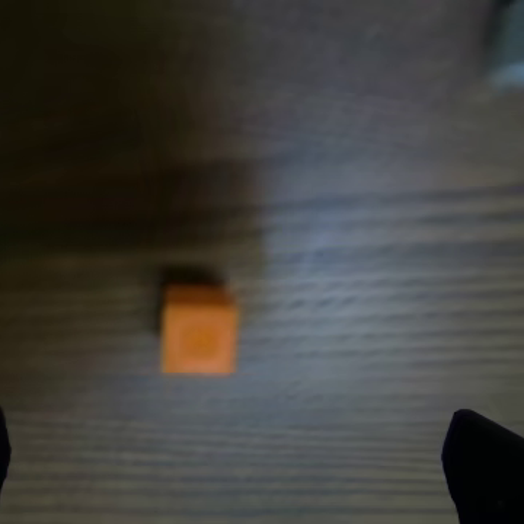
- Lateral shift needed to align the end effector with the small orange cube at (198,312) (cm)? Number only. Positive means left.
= 1.1
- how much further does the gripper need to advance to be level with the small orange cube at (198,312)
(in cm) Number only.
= 7.8
